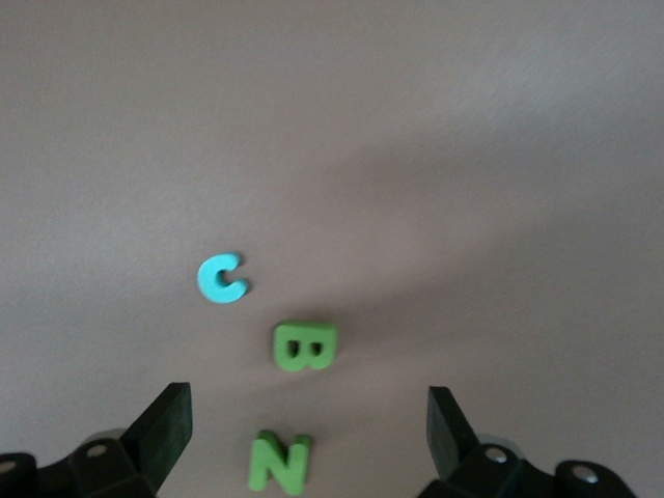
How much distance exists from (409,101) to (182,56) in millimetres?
113

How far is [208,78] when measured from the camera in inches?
7.70

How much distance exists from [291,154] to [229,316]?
90 mm

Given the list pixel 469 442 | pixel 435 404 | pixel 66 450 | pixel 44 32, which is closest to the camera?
pixel 469 442

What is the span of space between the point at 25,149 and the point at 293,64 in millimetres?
141

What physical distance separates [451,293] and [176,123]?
6.46 inches

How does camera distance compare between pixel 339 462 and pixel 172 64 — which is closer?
pixel 172 64

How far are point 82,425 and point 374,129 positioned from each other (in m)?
0.225

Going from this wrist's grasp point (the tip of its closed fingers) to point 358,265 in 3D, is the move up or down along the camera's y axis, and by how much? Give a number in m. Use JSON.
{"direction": "up", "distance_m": 0.056}

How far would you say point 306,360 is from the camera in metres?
0.208

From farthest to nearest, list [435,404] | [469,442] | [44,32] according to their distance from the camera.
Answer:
[44,32] > [435,404] > [469,442]

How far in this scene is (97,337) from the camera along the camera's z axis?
0.214m

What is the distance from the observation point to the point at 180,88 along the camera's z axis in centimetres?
19.6

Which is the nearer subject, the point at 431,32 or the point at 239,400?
the point at 431,32

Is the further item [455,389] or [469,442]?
[455,389]

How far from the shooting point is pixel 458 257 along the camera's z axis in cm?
20.8

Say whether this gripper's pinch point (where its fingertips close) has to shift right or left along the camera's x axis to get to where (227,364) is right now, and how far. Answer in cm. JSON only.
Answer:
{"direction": "left", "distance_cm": 4.8}

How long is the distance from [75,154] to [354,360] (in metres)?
0.178

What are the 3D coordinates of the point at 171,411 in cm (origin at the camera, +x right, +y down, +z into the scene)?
(-5.4, 5.2, 13.2)

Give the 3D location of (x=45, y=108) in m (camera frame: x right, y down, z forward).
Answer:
(-0.144, -0.072, 0.197)

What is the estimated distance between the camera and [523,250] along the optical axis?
0.682 feet

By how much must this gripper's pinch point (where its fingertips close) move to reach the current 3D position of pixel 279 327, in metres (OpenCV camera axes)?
(-0.018, -0.025, 0.041)

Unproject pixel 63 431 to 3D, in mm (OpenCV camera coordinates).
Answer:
(-151, 99, 221)

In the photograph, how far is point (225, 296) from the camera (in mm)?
202

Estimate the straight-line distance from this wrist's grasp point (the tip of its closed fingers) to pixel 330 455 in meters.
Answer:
0.079

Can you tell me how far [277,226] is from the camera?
0.675 ft

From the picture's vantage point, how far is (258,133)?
19.9 centimetres
